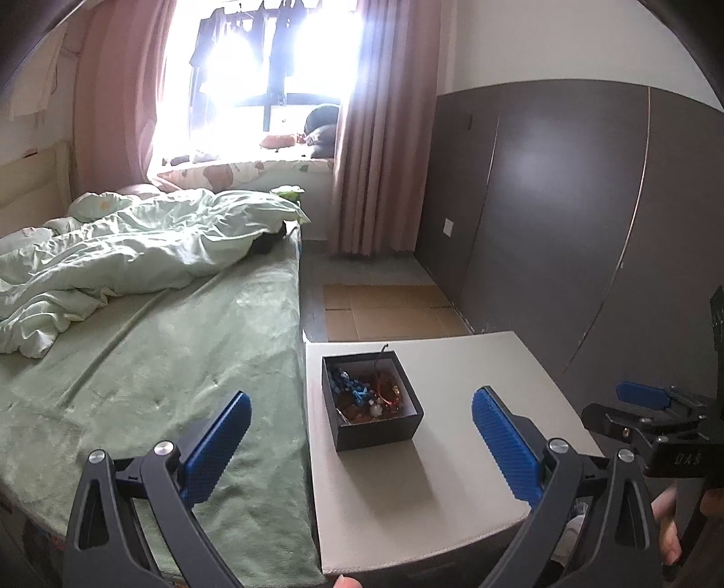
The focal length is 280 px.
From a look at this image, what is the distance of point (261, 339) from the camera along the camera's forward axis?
482 mm

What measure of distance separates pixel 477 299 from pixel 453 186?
2.175ft

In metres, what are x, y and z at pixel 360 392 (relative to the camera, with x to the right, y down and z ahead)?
(-0.002, 0.108, 0.354)

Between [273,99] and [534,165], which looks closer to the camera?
[534,165]

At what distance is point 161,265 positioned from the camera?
554 mm

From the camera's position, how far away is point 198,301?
55.2 cm

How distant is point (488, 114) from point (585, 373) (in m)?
1.18

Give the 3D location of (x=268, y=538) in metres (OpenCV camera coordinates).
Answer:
(-0.101, 0.245, 0.209)

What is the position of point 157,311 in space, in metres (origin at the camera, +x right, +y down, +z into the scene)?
(-0.464, 0.003, 0.505)

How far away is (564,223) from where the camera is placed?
711mm

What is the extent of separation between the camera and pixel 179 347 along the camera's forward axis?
1.399ft

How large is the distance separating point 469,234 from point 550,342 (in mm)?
708

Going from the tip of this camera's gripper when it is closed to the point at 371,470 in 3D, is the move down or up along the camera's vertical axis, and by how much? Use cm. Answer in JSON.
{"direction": "down", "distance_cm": 16.1}

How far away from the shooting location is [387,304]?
1465mm

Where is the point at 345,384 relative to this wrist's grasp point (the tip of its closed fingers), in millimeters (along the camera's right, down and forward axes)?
(-21, 64, 228)

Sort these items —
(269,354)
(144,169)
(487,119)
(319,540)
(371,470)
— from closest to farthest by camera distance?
(319,540) → (371,470) → (269,354) → (487,119) → (144,169)

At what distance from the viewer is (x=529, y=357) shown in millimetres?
495

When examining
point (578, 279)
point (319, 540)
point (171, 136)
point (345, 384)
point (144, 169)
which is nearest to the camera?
point (319, 540)

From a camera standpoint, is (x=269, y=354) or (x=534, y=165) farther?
(x=534, y=165)

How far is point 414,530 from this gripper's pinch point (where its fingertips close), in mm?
240

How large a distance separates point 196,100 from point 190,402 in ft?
7.45

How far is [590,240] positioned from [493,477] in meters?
0.75

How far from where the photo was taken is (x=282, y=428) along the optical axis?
342mm

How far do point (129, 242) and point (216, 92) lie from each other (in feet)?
5.91

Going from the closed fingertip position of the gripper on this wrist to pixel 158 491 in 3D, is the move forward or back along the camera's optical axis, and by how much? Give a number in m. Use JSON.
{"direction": "back", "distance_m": 0.086}

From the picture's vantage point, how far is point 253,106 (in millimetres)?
1969
